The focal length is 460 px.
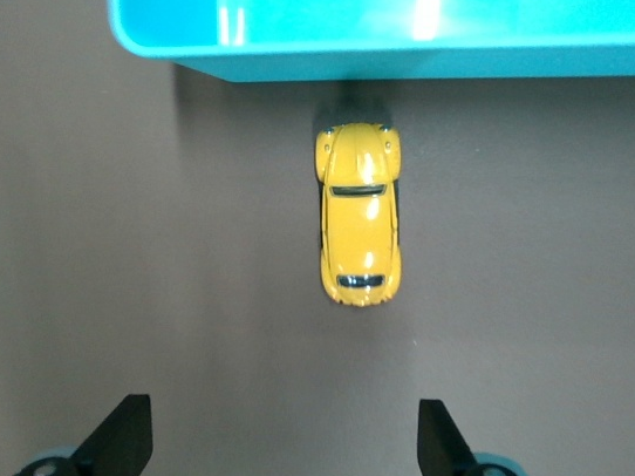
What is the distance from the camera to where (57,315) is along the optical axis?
0.303 meters

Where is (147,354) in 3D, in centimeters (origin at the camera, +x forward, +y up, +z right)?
(30.2, -7.9, -11.5)

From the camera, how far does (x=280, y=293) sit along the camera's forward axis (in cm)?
28.9

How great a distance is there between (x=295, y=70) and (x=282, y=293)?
0.133 m

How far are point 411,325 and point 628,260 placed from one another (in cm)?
13.3

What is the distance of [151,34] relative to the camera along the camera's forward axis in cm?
19.2

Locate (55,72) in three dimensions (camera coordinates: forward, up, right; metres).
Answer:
(0.280, 0.102, -0.162)

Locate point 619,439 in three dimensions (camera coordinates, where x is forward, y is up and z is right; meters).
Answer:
(0.283, -0.127, 0.191)

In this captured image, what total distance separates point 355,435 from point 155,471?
0.479 feet

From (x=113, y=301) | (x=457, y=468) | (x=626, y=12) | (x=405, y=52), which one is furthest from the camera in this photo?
(x=113, y=301)

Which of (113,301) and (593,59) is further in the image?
(113,301)

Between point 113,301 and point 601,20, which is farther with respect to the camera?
point 113,301

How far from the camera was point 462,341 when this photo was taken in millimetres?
283

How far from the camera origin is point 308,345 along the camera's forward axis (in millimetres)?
292

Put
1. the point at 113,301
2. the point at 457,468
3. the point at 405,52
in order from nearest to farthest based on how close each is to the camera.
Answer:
the point at 457,468 → the point at 405,52 → the point at 113,301

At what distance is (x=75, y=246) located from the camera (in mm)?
295

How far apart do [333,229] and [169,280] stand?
4.64 inches

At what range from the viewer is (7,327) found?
0.308 meters

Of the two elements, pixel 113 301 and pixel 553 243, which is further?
pixel 113 301

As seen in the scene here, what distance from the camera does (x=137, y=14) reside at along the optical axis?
0.182 metres

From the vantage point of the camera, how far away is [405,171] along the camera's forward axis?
0.894 ft

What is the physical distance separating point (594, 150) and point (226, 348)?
253mm

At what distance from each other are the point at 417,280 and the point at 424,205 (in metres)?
0.046
